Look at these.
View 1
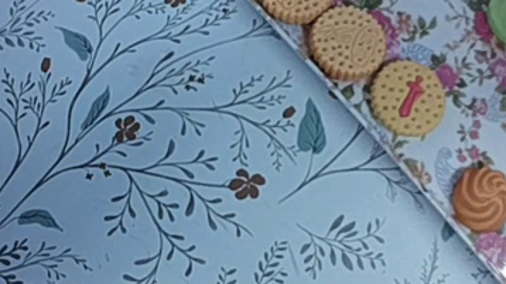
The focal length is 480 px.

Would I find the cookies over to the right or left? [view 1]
right
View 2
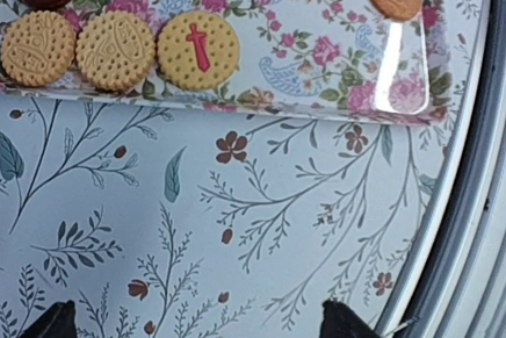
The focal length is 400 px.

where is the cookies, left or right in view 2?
left
